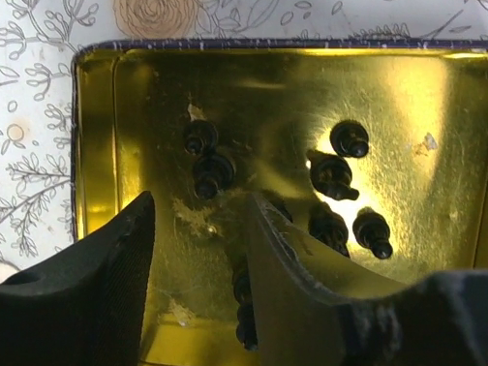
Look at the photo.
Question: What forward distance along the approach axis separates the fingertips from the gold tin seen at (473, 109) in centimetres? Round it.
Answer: Approximately 4 centimetres

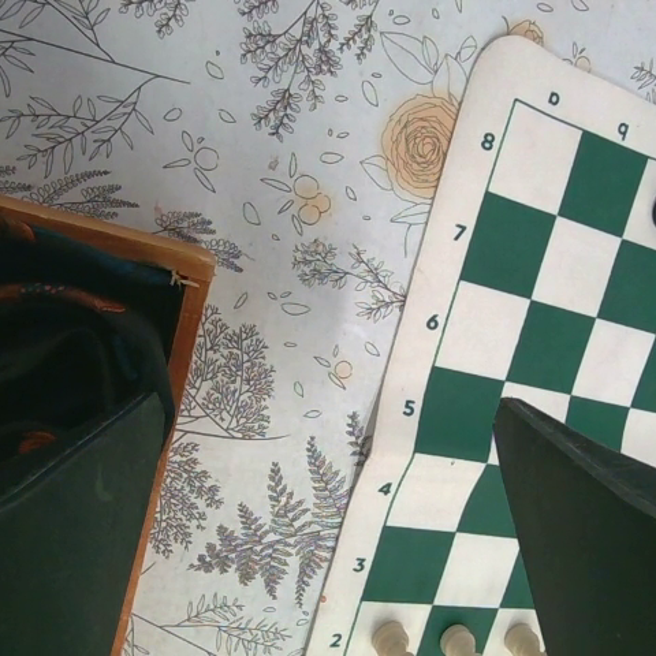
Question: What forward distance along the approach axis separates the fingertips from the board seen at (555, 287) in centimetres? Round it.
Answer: Approximately 10 centimetres

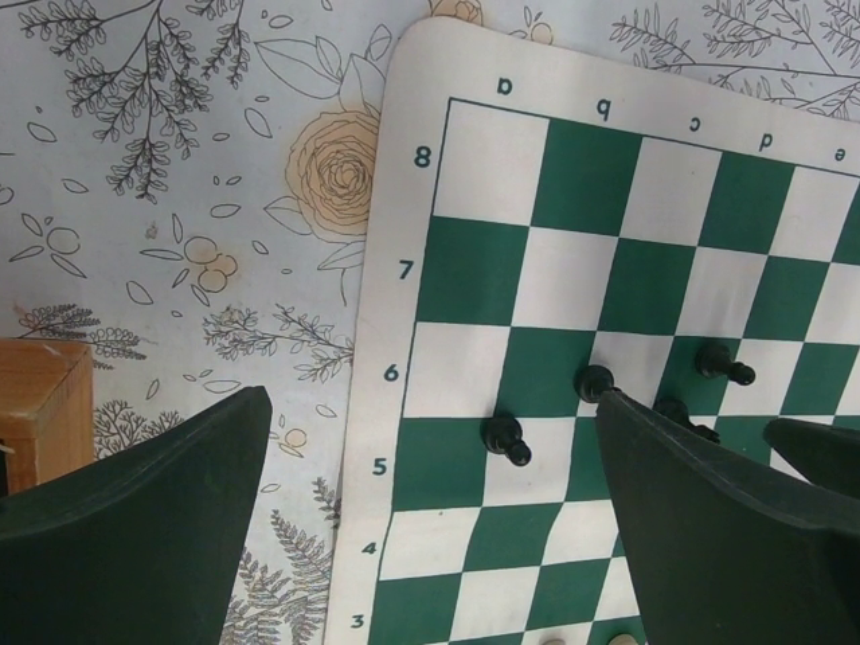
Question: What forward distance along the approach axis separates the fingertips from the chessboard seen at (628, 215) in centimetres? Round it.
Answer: Approximately 9 centimetres

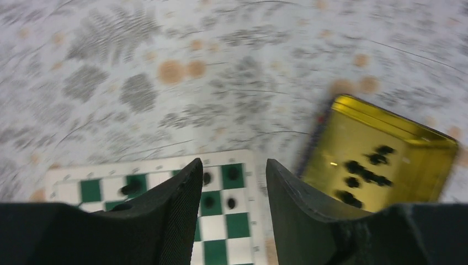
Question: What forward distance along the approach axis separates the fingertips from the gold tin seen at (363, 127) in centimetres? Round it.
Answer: Approximately 15 centimetres

